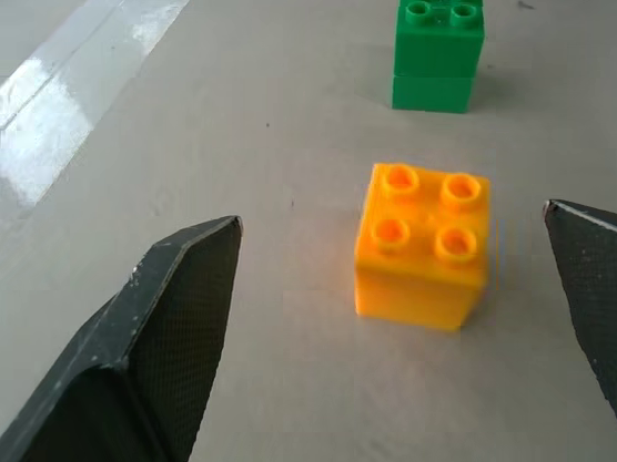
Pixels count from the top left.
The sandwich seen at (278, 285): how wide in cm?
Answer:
Sandwich not found
is the yellow cube seen at (424, 246) thinner than 1.8 centimetres across
(Y/N)
Answer:
N
